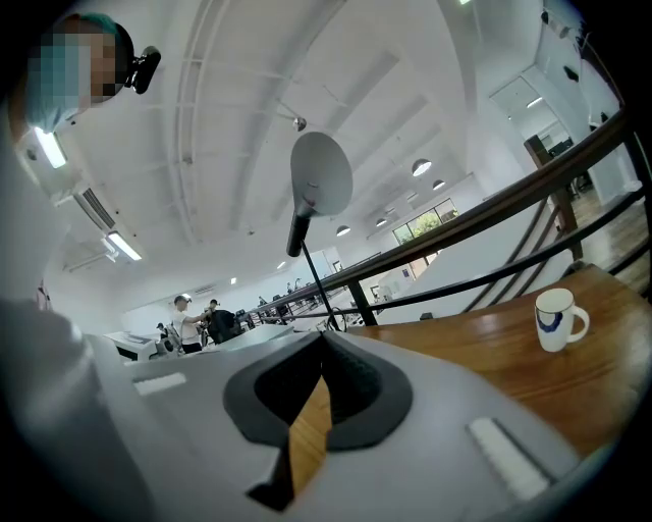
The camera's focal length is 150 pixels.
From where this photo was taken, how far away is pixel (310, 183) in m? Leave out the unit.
0.28
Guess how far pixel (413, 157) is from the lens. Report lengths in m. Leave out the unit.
4.47
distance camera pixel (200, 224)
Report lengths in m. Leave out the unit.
3.86
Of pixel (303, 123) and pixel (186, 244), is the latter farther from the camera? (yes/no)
yes
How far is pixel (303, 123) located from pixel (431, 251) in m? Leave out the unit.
2.42
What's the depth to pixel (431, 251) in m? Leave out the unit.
0.54
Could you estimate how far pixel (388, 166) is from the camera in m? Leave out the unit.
4.78
